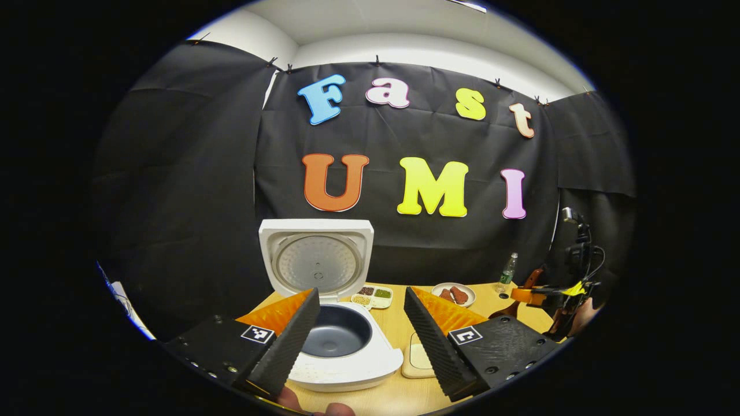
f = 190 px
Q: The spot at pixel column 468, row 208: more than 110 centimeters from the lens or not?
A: no
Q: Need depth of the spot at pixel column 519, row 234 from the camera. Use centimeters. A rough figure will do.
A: roughly 73 centimeters
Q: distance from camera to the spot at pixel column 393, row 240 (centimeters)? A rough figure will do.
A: roughly 84 centimeters
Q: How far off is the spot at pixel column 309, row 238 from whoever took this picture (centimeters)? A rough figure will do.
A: roughly 33 centimeters
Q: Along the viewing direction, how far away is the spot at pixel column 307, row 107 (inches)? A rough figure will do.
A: roughly 31 inches
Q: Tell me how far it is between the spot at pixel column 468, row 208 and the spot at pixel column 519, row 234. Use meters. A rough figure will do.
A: roughly 0.35 meters
